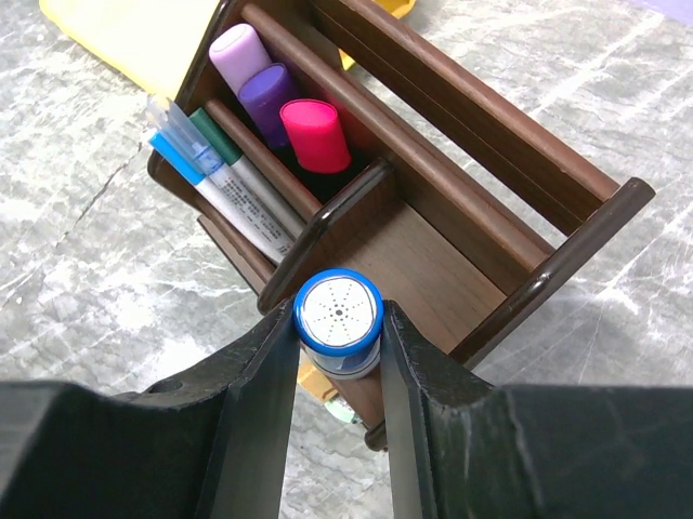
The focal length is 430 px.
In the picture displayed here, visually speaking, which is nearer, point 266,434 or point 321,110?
point 266,434

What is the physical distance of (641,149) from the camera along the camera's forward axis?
0.902 feet

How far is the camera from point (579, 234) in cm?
13.4

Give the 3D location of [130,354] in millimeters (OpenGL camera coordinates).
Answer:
(-158, -68, -298)

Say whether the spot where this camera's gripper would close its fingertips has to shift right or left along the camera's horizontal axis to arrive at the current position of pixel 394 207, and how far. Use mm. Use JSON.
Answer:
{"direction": "right", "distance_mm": 24}

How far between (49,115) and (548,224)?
0.420m

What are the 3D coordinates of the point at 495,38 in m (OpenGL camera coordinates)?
(0.105, 0.164, -0.316)

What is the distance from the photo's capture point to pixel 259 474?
0.093 meters

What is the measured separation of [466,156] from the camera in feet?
0.962

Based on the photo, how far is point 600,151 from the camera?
0.279 m

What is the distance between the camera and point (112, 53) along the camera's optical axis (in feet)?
1.132

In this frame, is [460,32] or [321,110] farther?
[460,32]

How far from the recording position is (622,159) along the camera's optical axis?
276 millimetres

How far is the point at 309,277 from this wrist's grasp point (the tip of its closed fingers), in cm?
4.8

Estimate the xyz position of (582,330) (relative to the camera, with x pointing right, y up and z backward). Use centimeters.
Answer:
(13.6, -4.4, -25.3)

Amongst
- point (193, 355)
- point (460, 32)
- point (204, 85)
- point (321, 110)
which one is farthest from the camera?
point (460, 32)

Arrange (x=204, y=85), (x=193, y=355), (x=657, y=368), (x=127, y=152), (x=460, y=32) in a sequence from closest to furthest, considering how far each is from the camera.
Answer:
(x=204, y=85) → (x=657, y=368) → (x=193, y=355) → (x=460, y=32) → (x=127, y=152)

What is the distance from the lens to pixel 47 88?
1.250 feet

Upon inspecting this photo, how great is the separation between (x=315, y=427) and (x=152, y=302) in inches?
5.84

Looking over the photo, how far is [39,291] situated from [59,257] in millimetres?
29

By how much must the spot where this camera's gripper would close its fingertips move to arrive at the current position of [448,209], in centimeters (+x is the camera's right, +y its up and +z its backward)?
(4.1, 3.6, -1.0)

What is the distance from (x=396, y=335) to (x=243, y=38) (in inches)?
5.95

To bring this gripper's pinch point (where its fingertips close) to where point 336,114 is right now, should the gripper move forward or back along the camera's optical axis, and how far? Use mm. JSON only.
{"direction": "forward", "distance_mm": 30}

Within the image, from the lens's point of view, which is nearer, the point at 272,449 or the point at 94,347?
the point at 272,449

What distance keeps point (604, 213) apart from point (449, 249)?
0.068 m

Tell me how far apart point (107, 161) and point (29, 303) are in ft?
0.412

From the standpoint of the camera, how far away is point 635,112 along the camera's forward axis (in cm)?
28.2
